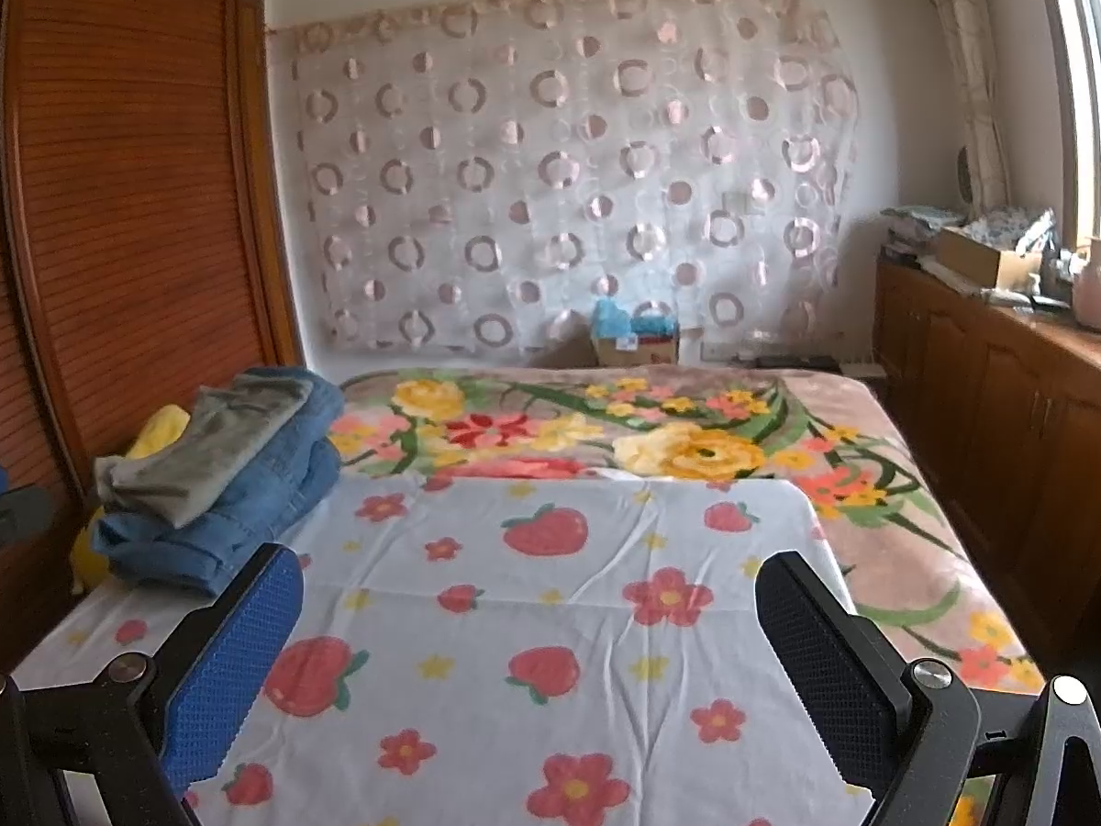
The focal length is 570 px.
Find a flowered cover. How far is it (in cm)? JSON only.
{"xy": [526, 739], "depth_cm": 30.0}
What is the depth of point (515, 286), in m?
2.234
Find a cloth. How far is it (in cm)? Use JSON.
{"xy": [296, 466], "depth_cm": 51.6}
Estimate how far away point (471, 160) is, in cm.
206.0
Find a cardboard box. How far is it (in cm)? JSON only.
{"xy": [607, 350], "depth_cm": 204.8}
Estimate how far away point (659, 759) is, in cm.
27.5
